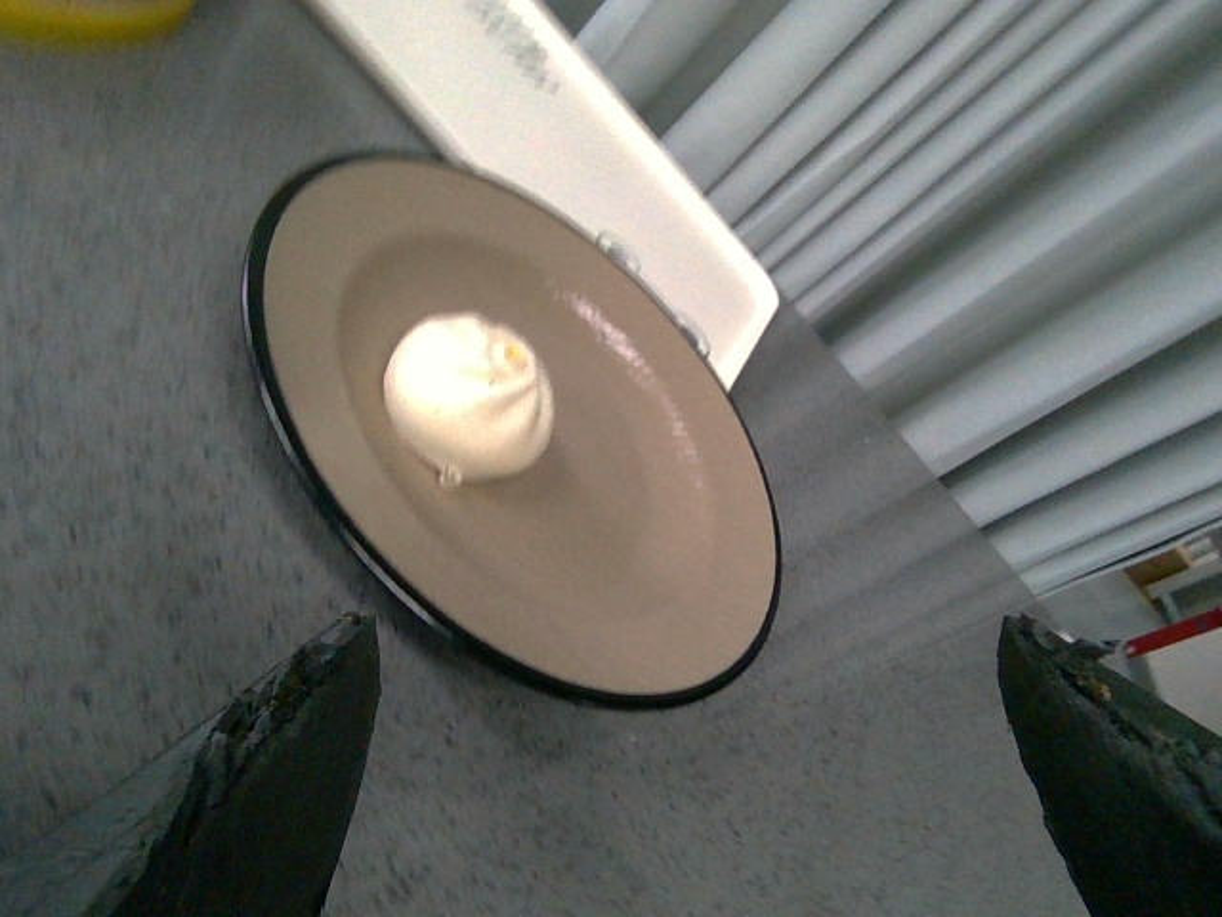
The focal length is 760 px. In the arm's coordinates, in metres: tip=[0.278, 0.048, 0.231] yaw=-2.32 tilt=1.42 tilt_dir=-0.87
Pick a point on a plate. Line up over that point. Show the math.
Plate: pixel (613, 574)
Going straight down, the gripper lands at: (256, 906)
Gap right in the image ≈ 0.074 m
Gap up in the image ≈ 0.117 m
Image right, in the arm's axes = (cos(yaw), sin(yaw)) = (cos(-2.32), sin(-2.32)) = (-0.681, -0.732)
Image up, in the arm's axes = (-sin(yaw), cos(yaw)) = (0.732, -0.681)
Move = gap right × image right + gap up × image up = 0.074 × (-0.681, -0.732) + 0.117 × (0.732, -0.681) = (0.035, -0.134) m
New position = tip + move = (0.278, 0.048) + (0.035, -0.134) = (0.313, -0.086) m
Distance to move = √(0.035² + (-0.134)²) = 0.138 m
Lined up already (within 0.02 m)? 0.138 ≥ 0.02, so no
